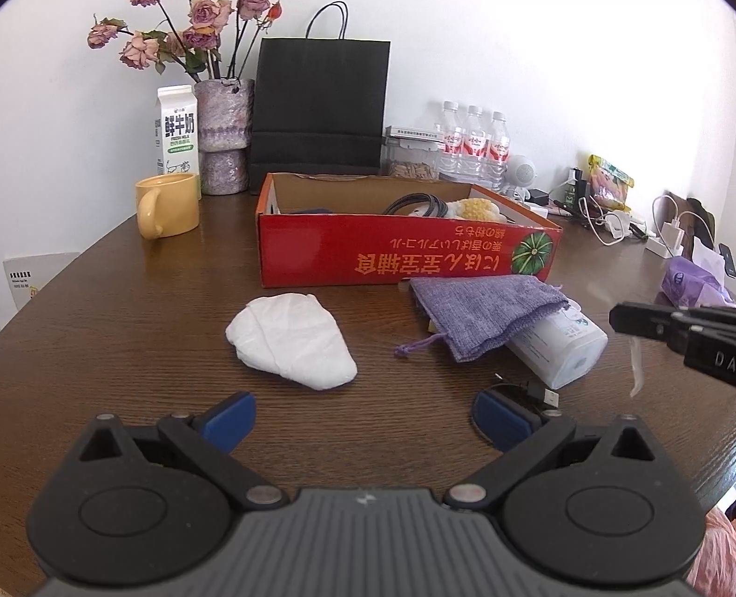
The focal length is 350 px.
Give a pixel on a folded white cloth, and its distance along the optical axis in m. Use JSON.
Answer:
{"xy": [290, 344], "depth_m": 0.224}

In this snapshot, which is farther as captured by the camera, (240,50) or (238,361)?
(240,50)

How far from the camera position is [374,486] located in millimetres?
152

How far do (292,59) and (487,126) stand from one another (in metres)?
0.465

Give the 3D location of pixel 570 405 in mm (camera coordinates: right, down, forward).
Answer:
(144, 75, 207)

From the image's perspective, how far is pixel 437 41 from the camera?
62.4 centimetres

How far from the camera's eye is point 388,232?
307mm

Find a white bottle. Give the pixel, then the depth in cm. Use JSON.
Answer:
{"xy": [560, 351], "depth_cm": 20.8}

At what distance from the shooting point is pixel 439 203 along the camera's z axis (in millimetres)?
401

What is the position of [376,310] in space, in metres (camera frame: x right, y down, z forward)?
(0.007, 0.010, 0.295)

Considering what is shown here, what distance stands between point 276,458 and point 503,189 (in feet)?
2.683

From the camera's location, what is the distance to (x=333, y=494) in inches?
2.25

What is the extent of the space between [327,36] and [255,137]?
0.284m

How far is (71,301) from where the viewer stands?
26.4 cm

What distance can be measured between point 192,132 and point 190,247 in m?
0.301

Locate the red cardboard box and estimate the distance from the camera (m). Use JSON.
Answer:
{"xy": [407, 238], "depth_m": 0.314}

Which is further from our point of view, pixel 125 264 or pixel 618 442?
pixel 125 264

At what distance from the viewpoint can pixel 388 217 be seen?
0.298 metres

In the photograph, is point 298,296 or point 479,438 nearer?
point 479,438

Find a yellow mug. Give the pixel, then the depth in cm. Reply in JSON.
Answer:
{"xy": [167, 206], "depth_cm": 39.9}

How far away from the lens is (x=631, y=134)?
763mm

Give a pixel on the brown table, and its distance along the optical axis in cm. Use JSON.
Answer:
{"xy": [137, 351], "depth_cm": 21.7}

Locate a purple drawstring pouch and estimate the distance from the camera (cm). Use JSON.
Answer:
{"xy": [481, 308], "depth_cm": 24.4}
